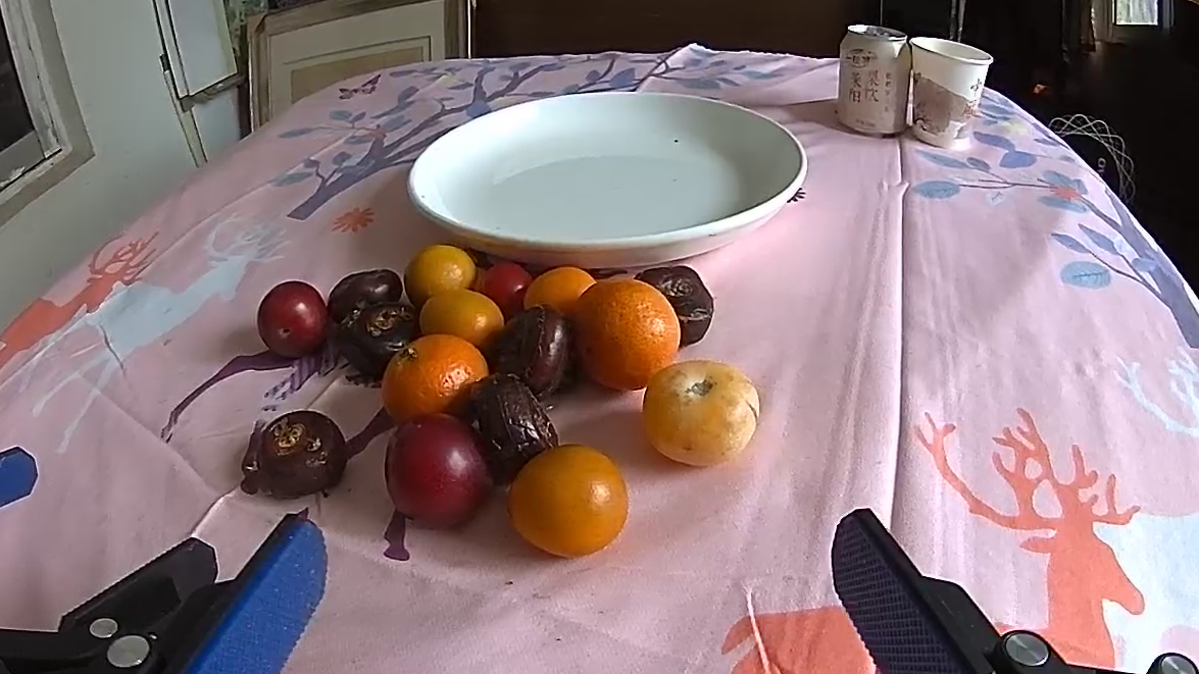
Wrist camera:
Input: Determine the vector, in m, from the camera's origin to the paper cup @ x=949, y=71, with components along x forward, y right, z up.
Output: (0.404, 0.291, 0.214)
